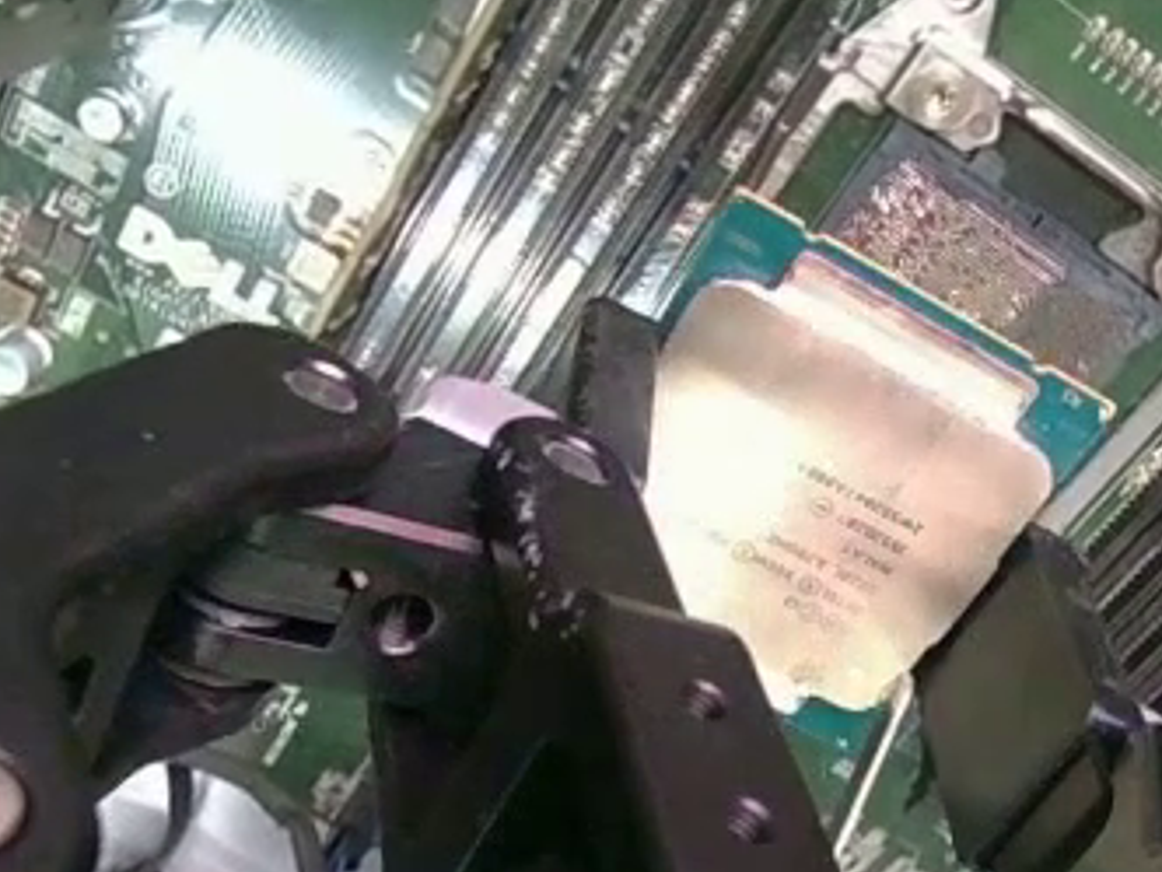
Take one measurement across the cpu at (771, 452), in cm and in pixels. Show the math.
Real size: about 4.2 cm
Edges: (654, 385), (988, 578)
Size in the image = sqrt((988 - 654)^2 + (578 - 385)^2) = 386 px
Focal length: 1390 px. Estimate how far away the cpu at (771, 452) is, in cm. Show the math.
Depth = focal length * real size / size in the image = 1390 * 4.2 / 386 = 15.1 cm
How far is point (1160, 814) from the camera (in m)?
0.110
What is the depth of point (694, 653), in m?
0.091
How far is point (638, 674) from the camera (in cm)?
8.5
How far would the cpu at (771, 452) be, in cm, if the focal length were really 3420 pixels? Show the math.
Depth = focal length * real size / size in the image = 3420 * 4.2 / 386 = 37.2 cm
